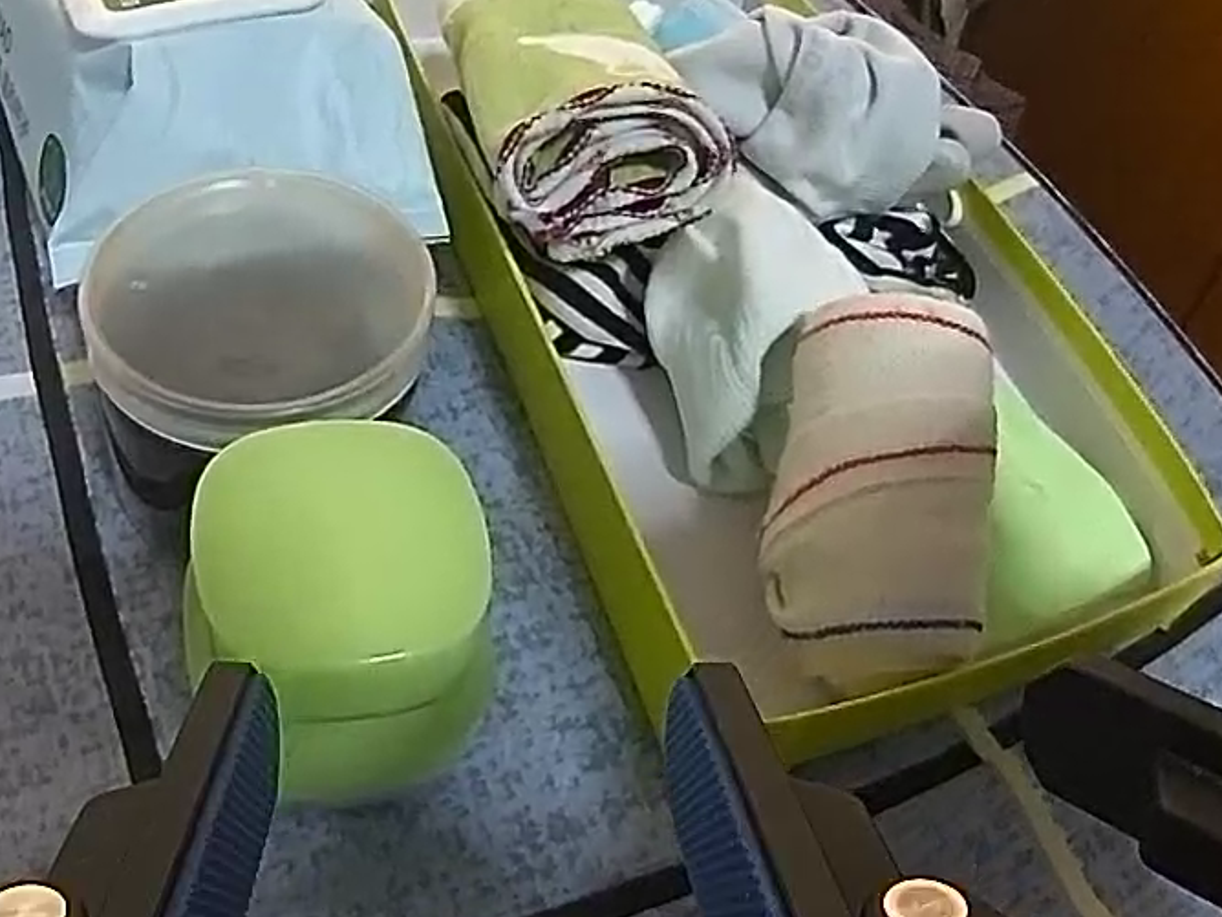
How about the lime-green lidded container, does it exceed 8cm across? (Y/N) N
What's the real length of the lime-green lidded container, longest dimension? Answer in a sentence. In the real world, the longest dimension of the lime-green lidded container is about 6.8cm.
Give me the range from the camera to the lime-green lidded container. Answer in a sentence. From where the picture was taken, the lime-green lidded container is about 16.9cm away.
